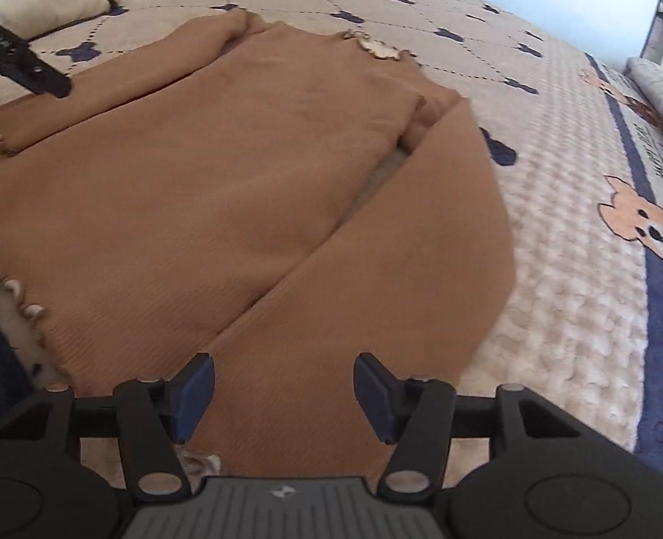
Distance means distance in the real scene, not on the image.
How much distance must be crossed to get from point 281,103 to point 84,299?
0.22 meters

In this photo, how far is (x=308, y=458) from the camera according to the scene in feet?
0.49

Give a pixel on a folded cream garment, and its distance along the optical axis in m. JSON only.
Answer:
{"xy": [35, 4], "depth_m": 0.403}

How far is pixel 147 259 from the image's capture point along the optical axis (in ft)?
0.62

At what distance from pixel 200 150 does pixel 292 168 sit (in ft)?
0.21

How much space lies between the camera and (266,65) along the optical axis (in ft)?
1.20

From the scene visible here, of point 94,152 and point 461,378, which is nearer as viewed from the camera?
point 461,378

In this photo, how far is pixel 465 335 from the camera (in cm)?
20.5

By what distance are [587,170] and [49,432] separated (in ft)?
1.53

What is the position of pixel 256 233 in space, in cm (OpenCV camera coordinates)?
(-3.9, -1.9, 21.5)

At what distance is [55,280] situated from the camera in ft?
0.56

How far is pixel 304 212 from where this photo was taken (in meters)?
0.23

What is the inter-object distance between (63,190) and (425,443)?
0.24m

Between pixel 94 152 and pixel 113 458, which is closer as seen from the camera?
pixel 113 458

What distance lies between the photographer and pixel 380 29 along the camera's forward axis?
23.71 inches

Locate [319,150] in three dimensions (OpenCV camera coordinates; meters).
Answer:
(-0.007, -0.082, 0.281)

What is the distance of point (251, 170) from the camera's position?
0.837 ft

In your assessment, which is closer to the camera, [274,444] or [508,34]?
[274,444]
